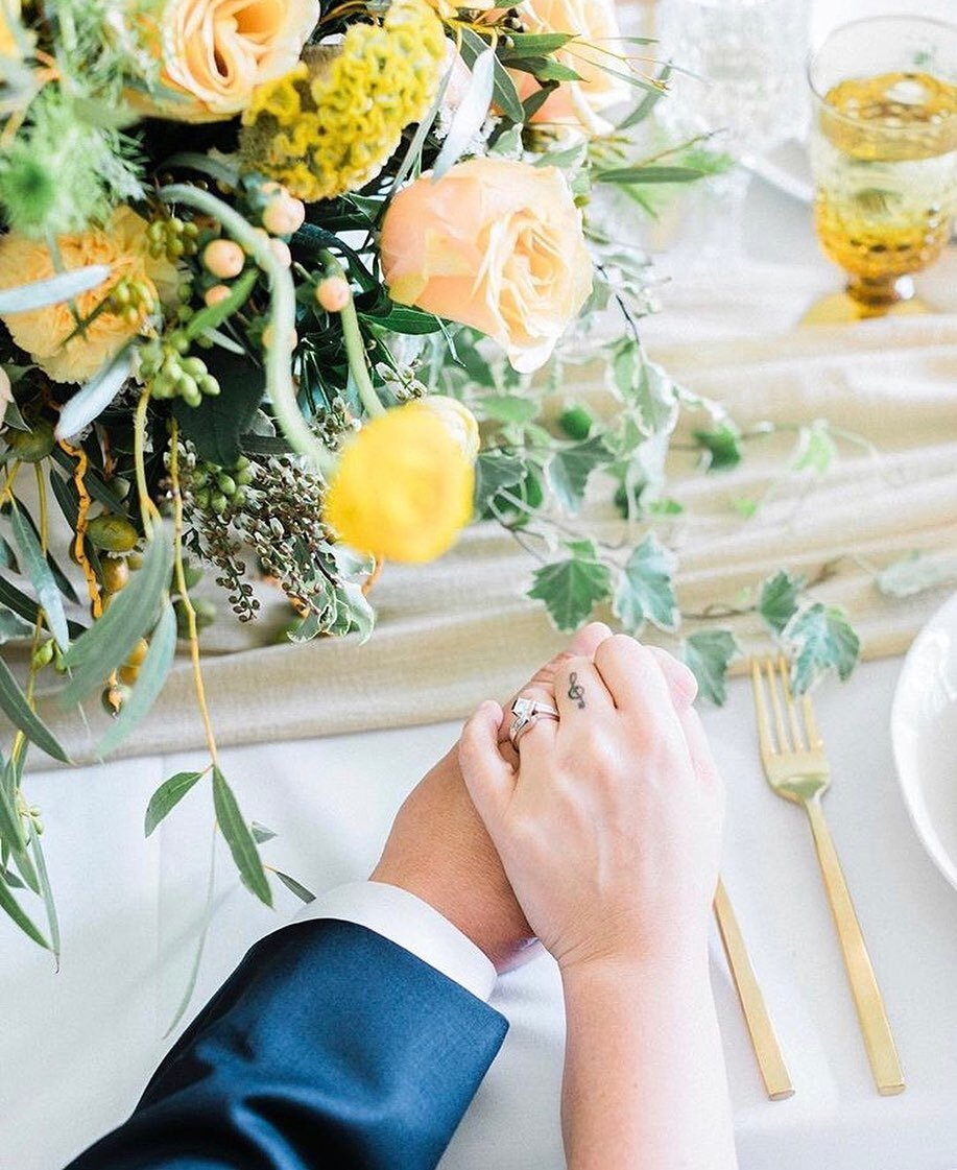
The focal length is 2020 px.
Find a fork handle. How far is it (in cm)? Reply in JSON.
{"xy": [857, 960], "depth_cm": 83.1}
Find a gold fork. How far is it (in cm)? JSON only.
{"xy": [808, 789], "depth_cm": 89.3}
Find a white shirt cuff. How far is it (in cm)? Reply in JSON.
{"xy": [408, 930], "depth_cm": 79.0}
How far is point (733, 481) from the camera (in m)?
1.037
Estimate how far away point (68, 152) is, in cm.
61.8
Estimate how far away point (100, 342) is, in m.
0.667
